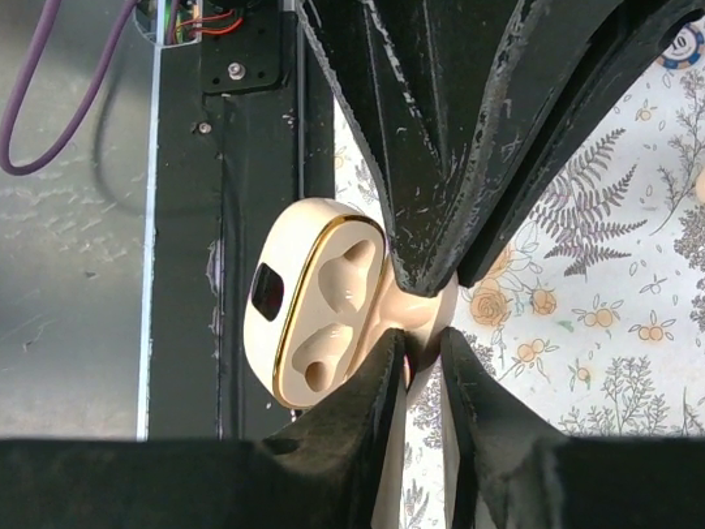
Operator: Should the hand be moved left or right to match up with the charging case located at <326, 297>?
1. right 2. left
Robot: 2
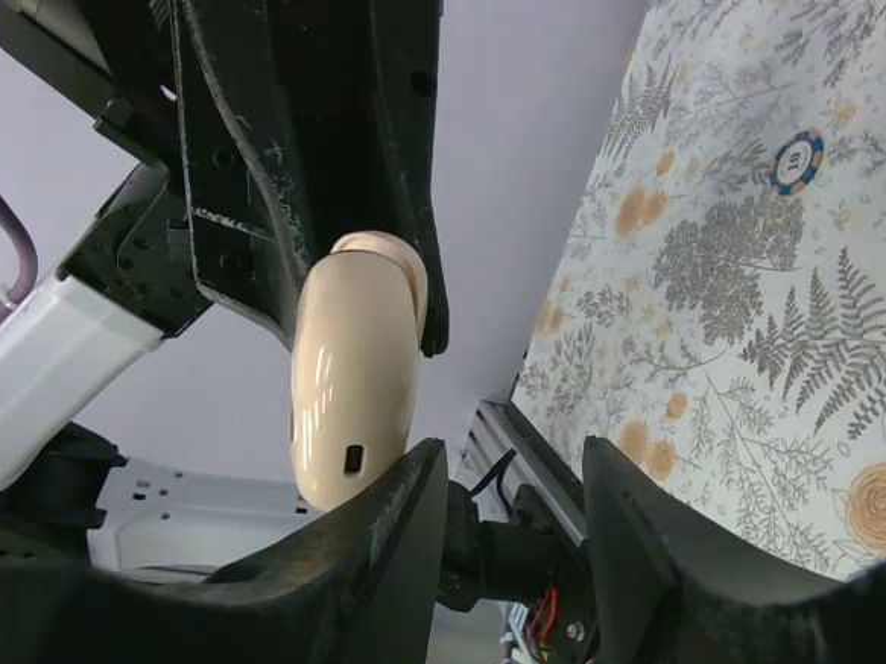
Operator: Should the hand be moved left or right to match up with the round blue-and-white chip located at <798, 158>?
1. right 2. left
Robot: 1
